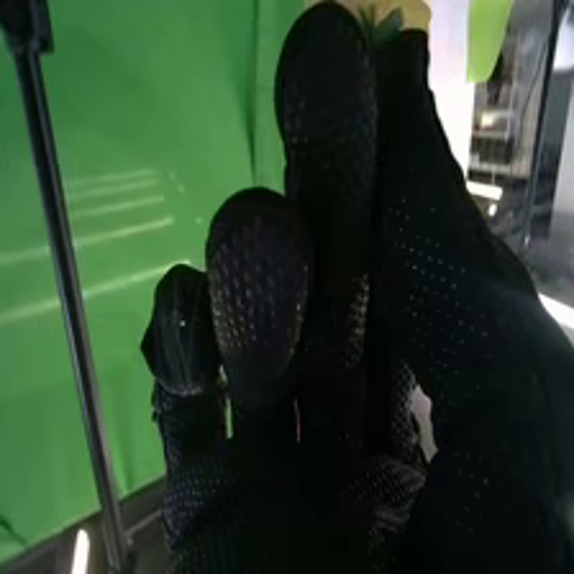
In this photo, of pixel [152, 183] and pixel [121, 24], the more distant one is pixel [152, 183].
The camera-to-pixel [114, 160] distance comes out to one hundred one centimetres.
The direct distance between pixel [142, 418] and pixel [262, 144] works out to eighty-five centimetres.
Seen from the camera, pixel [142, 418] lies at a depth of one hundred twenty-six centimetres.
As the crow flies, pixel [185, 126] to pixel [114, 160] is twenty-five centimetres.
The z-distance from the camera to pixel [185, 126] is one hundred nine centimetres.
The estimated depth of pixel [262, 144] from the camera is one hundred twenty-three centimetres.
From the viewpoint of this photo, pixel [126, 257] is one hundred ten centimetres away.
